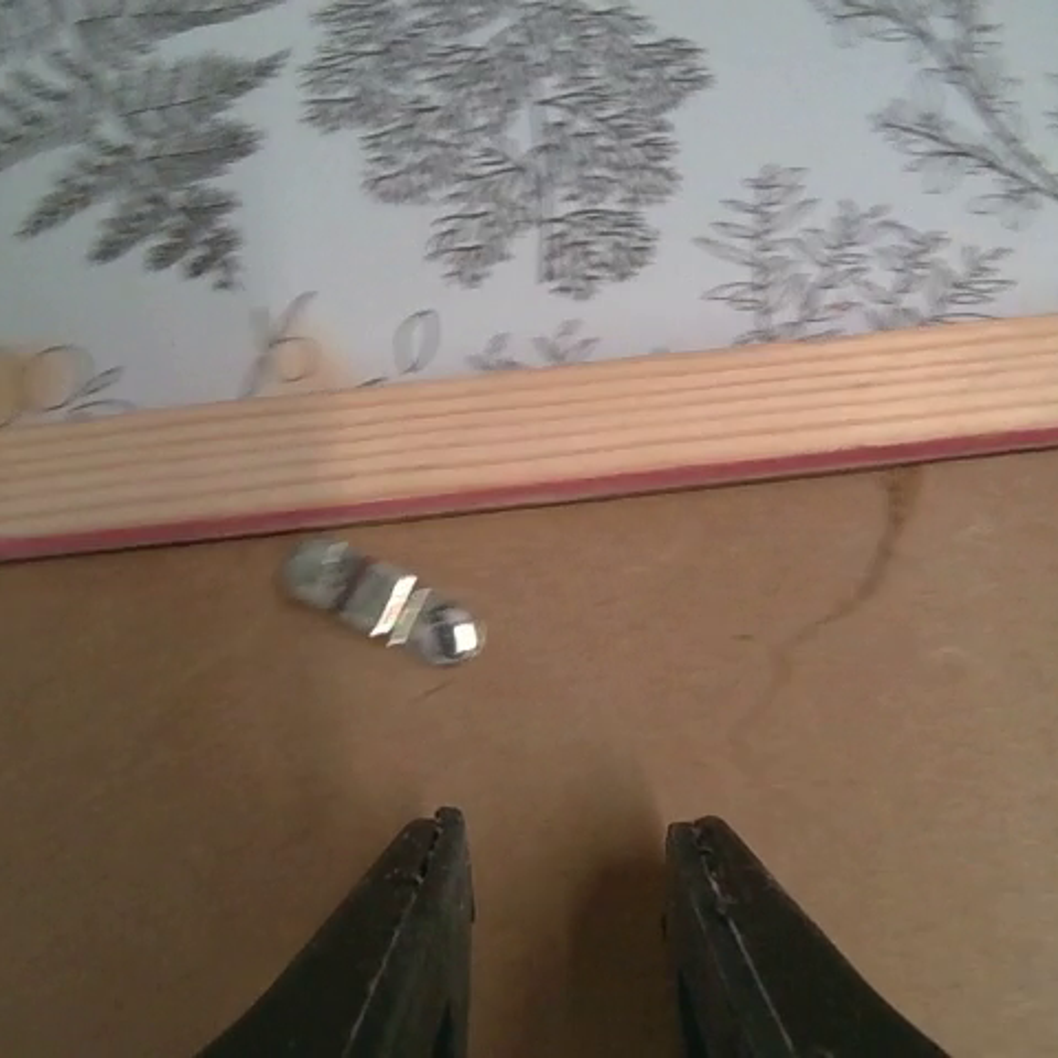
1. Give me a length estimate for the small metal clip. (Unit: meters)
0.025 m
